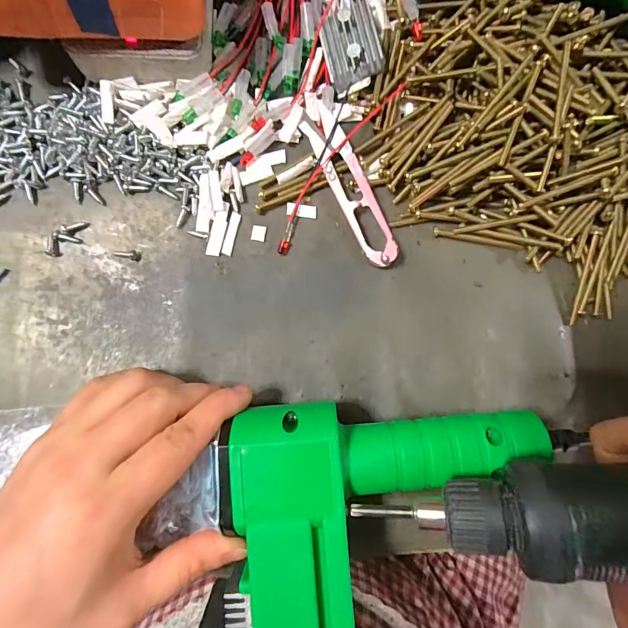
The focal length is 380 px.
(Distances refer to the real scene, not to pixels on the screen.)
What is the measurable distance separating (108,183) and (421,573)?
0.388 metres

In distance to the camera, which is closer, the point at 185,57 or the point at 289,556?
the point at 289,556

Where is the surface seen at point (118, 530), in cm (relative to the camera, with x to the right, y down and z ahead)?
(-7.4, 8.2, 14.3)

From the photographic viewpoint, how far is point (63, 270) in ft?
0.717

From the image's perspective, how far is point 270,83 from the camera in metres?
0.229

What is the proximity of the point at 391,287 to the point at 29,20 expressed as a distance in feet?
0.733

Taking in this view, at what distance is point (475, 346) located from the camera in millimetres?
228

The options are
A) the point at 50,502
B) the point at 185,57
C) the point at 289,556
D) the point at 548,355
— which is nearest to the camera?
the point at 50,502

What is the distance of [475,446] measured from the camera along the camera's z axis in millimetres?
178

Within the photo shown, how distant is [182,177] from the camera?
22.2cm

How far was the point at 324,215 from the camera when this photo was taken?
0.231m

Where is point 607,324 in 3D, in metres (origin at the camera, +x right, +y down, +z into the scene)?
(0.182, 0.006, 0.235)

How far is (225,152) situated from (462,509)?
0.220 meters

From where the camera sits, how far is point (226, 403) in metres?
0.180

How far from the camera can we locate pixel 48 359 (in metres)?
0.213

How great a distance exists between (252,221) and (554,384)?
20.7 centimetres

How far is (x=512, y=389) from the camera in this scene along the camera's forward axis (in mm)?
227

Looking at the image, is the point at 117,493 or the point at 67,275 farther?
the point at 67,275

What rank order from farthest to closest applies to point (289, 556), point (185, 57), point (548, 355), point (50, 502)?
point (548, 355) → point (185, 57) → point (289, 556) → point (50, 502)

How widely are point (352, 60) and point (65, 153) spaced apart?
0.570ft

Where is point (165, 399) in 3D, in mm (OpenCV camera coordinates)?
(-68, 39, 173)

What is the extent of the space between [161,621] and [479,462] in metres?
0.245
